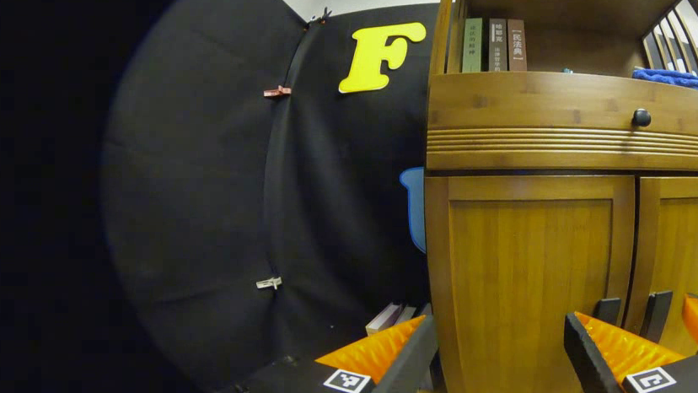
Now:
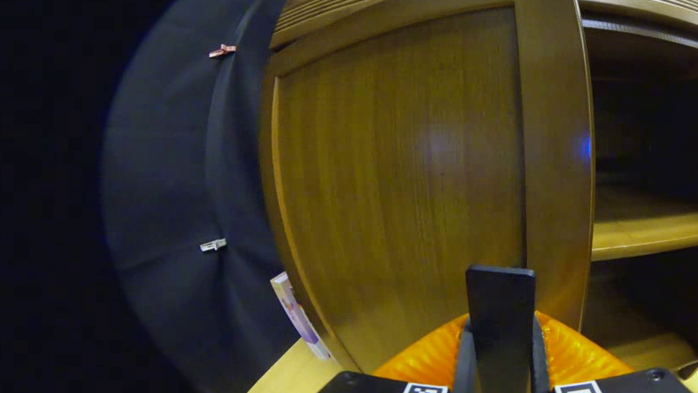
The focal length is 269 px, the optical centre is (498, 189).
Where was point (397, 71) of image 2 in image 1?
[554, 216]
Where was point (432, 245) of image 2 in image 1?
[562, 300]
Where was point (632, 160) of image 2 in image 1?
hidden
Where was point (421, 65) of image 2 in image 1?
[568, 216]
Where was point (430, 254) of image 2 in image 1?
[560, 304]
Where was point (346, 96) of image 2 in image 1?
[518, 224]
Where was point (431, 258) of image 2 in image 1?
[560, 306]
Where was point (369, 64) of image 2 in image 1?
[535, 208]
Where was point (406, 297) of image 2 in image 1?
[539, 327]
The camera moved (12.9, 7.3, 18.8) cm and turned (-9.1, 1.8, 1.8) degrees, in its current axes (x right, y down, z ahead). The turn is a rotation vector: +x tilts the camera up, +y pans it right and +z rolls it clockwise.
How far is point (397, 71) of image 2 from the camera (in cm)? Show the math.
Same point in image 1: (554, 216)
Lens distortion: too large to triangulate
Depth by eye ≈ 15.5 cm
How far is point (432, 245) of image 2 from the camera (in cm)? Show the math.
Same point in image 1: (562, 300)
Lens distortion: too large to triangulate
Depth by eye ≈ 17.7 cm
